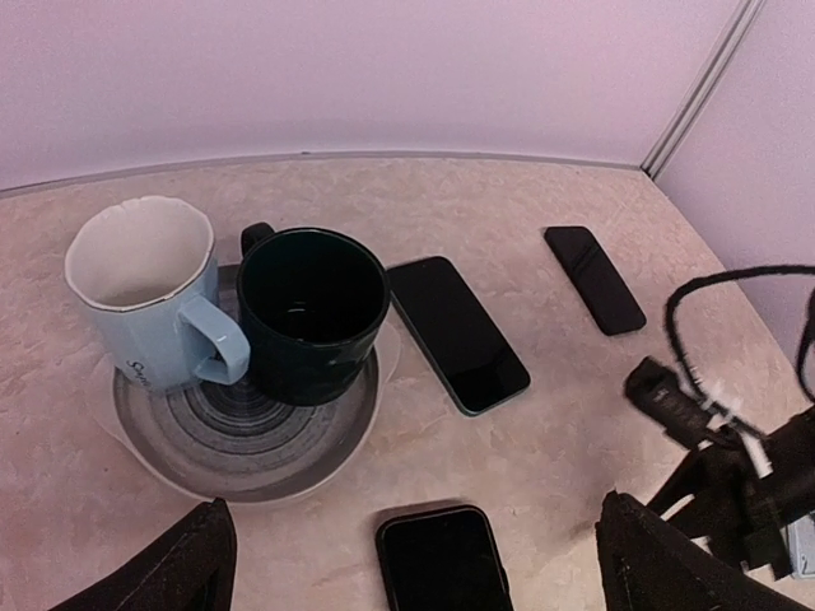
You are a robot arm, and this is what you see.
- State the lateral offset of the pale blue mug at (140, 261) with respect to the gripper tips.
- 6.4 in left.
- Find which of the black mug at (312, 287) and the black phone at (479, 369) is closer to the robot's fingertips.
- The black mug.
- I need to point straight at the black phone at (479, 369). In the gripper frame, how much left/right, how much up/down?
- 2.2 in right, then 4.5 in down.
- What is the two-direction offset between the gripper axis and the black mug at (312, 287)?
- 2.6 in left, then 1.3 in down.
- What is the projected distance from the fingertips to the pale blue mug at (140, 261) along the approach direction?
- Around 6.5 in.
